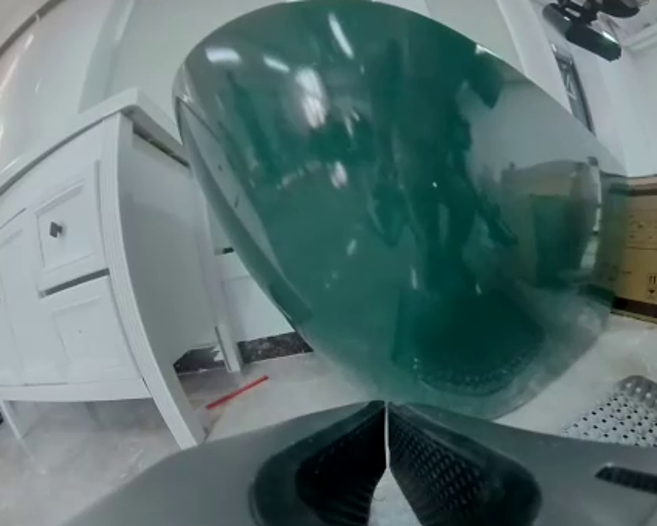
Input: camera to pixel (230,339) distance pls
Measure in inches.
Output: 34.5 in.
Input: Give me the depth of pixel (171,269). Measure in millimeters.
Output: 647 mm.
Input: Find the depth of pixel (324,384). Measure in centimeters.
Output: 66.0 cm.
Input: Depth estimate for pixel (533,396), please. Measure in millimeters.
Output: 336 mm.
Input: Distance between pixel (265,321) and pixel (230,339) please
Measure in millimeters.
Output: 152 mm.
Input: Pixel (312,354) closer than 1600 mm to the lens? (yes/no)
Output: Yes.
